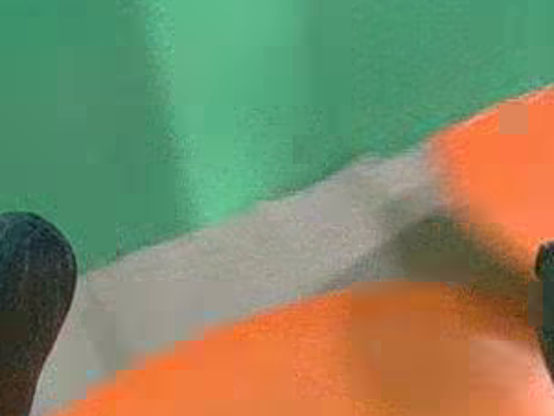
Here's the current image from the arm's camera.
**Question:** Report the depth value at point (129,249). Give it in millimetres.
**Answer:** About 394 mm

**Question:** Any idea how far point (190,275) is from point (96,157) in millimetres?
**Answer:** About 76 mm

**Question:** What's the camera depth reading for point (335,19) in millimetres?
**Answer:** About 399 mm

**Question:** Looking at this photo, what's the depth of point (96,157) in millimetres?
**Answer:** About 368 mm

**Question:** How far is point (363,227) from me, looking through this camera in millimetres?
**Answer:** About 389 mm

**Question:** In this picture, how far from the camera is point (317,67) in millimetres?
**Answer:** About 404 mm

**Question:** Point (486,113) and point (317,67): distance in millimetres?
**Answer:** About 97 mm

